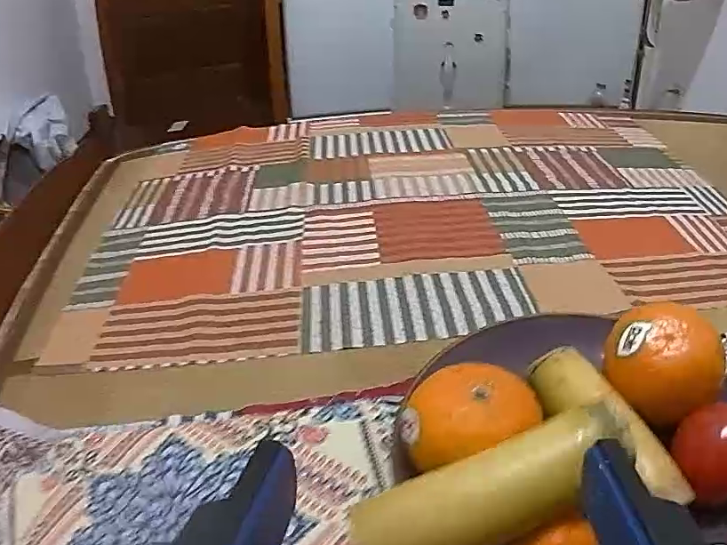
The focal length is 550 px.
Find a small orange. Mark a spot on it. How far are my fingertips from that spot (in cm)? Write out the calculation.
Where the fingertips would meet: pixel (440, 453), depth ~ 13.1 cm
Small orange: pixel (462, 409), depth ~ 22.9 cm
Ahead = object depth - fingertip depth = 22.9 - 13.1 = 9.8 cm
Right of the fingertips ~ 0.9 cm
Down from the fingertips ~ 0.7 cm
Distance = sqrt(ahead**2 + right**2 + down**2) = sqrt(9.8**2 + 0.9**2 + 0.7**2) = 9.9 cm
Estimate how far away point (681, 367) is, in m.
0.248
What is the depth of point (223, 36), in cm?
215.9
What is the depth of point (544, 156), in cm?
105.5
